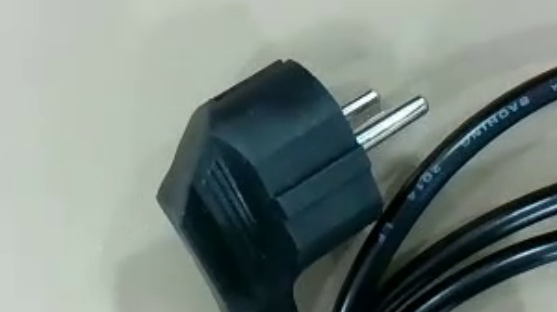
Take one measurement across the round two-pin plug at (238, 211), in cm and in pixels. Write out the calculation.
Physical size ≈ 3.6 cm
Opposite edges: (164, 182), (333, 249)
Size in the image = sqrt((333 - 164)^2 + (249 - 182)^2) = 182 px
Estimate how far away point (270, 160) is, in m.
0.119
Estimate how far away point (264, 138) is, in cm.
11.9
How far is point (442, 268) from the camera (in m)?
0.150
